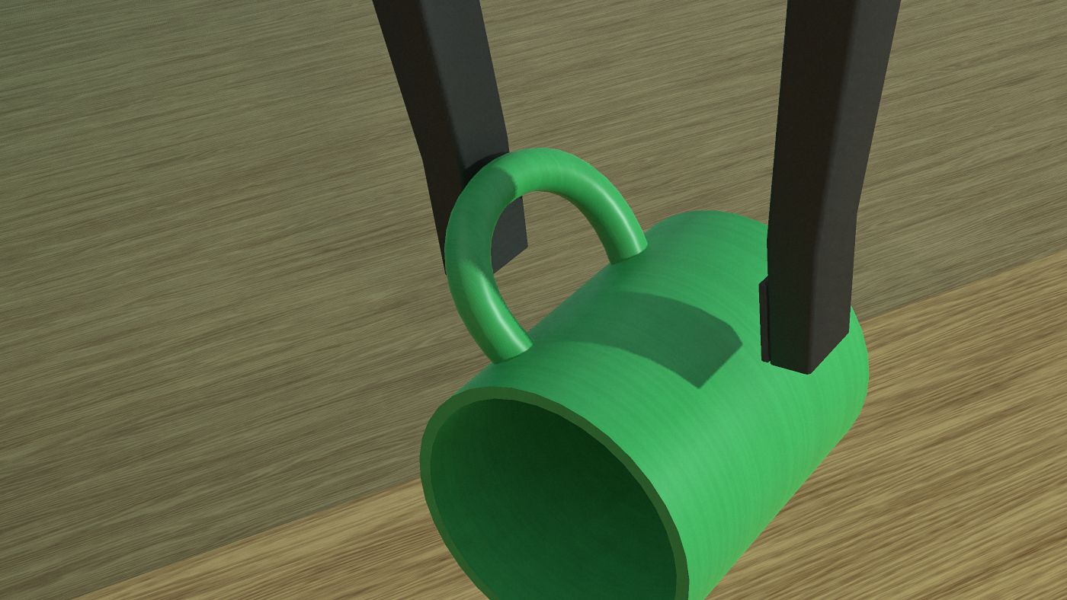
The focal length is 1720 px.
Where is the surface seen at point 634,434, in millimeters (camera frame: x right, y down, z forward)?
(20, 27, 348)

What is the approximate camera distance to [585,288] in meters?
0.394

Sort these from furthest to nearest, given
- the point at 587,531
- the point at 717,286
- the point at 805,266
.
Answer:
the point at 587,531 → the point at 717,286 → the point at 805,266

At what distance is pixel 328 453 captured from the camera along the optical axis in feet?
6.660

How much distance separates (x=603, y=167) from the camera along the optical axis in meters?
2.753

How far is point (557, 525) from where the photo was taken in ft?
1.347

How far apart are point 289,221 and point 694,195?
2.038 ft

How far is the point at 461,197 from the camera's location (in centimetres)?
37.3

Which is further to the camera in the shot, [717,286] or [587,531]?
[587,531]

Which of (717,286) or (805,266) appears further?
(717,286)

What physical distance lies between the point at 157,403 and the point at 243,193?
660 mm

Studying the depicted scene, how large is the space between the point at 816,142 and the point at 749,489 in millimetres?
84

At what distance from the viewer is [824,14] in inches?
12.03

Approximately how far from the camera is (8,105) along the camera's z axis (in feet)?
10.423

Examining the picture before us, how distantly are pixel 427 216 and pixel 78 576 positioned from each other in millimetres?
948

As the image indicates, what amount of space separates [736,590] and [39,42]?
3038 millimetres

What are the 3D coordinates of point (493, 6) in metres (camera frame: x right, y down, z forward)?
(-0.082, -0.604, 3.547)

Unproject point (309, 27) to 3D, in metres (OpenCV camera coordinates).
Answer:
(-0.453, -0.551, 3.490)

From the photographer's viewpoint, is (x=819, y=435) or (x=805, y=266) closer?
(x=805, y=266)

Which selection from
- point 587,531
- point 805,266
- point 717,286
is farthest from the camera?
point 587,531

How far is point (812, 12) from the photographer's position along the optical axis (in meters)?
0.307

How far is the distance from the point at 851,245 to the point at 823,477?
489 mm

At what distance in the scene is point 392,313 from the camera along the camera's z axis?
92.21 inches
